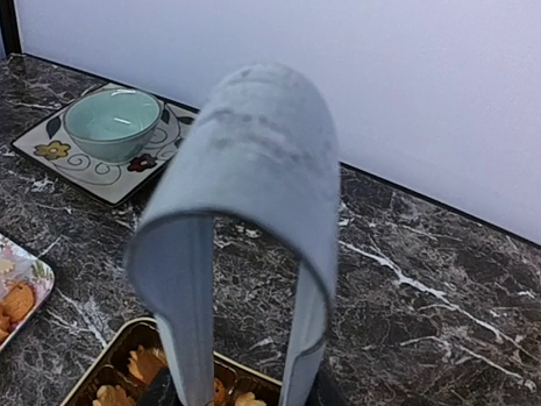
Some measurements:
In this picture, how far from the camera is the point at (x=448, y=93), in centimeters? Approximately 44.6 centimeters.
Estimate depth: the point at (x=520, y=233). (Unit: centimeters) That's 50.8 centimeters.
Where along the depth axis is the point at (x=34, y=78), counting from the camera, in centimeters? Roughly 60.9 centimeters.
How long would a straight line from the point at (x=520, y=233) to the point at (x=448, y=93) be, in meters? 0.240 meters or so.
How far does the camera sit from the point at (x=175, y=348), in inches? The camera is 2.8 inches from the point at (x=175, y=348).
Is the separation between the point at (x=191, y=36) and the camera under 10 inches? no
